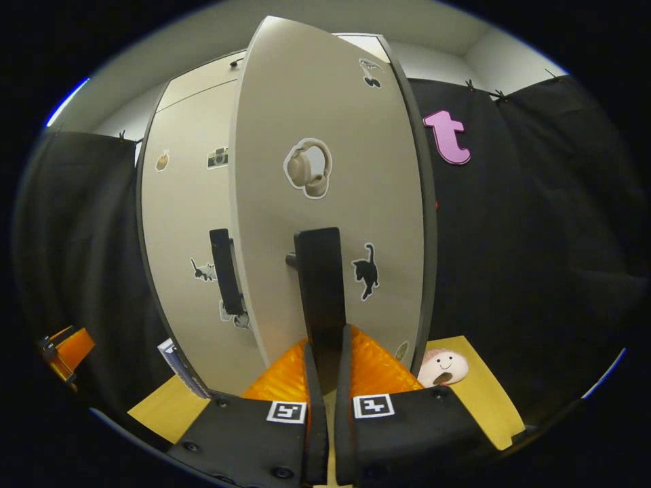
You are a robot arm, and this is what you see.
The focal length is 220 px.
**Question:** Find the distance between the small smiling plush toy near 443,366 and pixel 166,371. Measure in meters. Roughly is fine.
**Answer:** approximately 1.43 m

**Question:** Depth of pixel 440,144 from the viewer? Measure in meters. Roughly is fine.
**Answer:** approximately 0.73 m

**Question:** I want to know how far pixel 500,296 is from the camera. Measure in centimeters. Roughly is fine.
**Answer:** approximately 76 cm

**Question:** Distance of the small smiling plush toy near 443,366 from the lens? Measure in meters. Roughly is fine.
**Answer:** approximately 0.50 m

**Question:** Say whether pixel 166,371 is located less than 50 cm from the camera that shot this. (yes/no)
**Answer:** no

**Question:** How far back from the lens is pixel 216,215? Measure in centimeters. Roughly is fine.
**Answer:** approximately 31 cm

